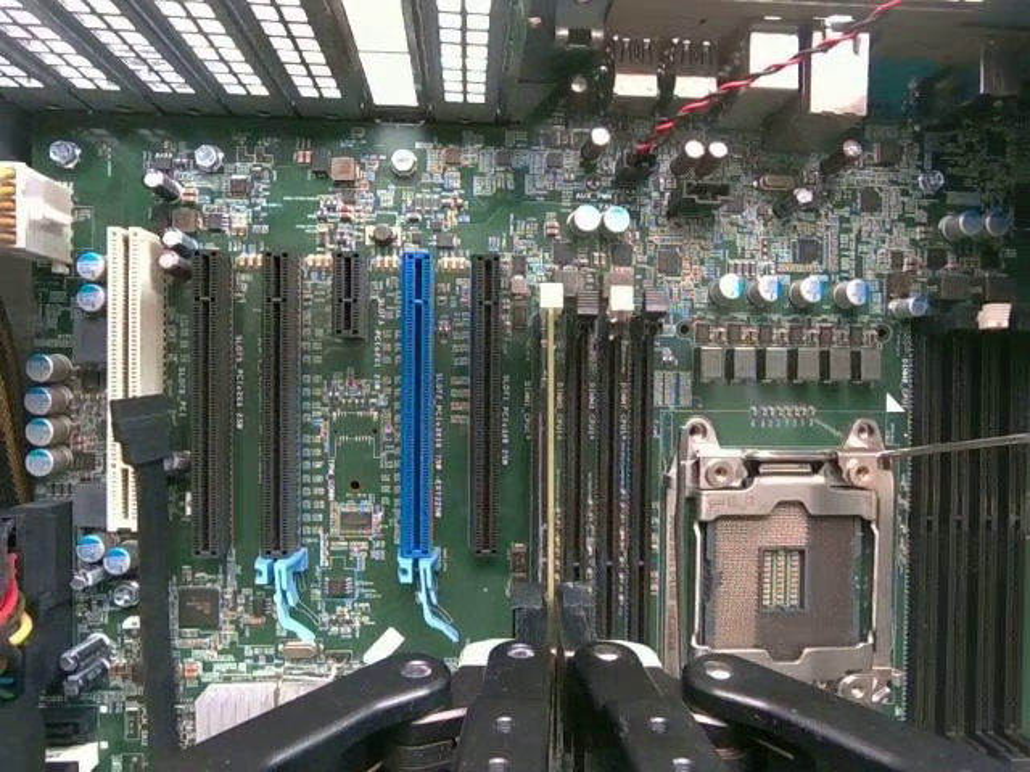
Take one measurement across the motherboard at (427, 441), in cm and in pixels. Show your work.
Real size ≈ 26.8 cm
Opposite edges: (42, 444), (911, 438)
Apparent size = √((911 − 42)² + (444 − 438)²) = 869 px
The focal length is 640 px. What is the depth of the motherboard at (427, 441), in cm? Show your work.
Depth = focal length × real size ÷ apparent size = 640 × 26.8 ÷ 869 = 19.7 cm
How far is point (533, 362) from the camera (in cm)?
19.6
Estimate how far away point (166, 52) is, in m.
0.155
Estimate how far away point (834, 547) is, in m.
0.202
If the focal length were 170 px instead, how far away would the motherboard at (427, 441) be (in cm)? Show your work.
Depth = focal length × real size ÷ apparent size = 170 × 26.8 ÷ 869 = 5.2 cm
